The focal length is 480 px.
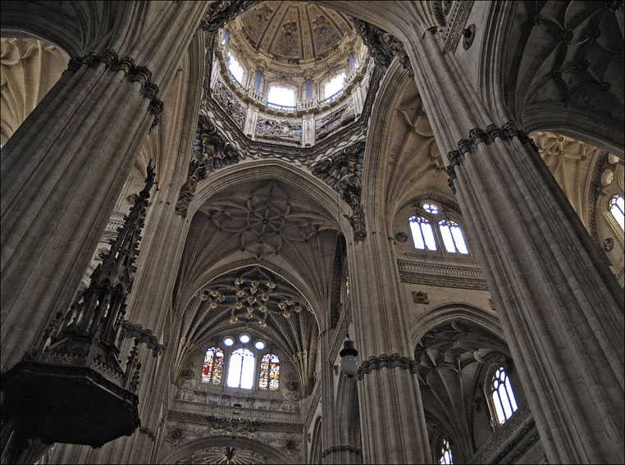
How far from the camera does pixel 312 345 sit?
25.1m

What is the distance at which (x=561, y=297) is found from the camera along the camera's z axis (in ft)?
20.2

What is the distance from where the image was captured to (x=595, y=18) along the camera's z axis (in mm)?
9781

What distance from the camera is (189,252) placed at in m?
21.3

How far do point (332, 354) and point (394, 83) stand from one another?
10.5 meters

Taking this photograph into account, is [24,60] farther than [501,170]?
Yes

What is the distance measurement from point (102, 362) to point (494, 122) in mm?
7321

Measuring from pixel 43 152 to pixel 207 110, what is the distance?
11.8 meters

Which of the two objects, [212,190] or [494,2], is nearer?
[494,2]

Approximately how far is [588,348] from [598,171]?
39.6 feet

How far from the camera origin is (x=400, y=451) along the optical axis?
10.7 meters

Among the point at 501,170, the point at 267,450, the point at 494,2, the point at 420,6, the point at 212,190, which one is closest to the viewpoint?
the point at 501,170

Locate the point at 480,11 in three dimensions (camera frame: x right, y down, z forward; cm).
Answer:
(337, -444, 966)

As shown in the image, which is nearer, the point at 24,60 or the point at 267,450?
the point at 24,60

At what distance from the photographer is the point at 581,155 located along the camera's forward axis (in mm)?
15898

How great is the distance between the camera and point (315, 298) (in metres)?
21.8

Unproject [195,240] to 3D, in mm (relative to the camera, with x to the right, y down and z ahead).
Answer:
(-5196, 365, 21359)

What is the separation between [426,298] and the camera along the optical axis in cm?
1506

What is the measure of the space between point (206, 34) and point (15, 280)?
11.6 metres

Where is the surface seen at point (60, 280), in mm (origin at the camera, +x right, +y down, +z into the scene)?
(-2887, 554, 5500)

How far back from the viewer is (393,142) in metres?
17.7

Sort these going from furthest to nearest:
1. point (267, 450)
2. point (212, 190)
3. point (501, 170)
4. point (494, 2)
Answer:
point (267, 450) > point (212, 190) > point (494, 2) > point (501, 170)

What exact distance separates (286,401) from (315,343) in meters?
3.44
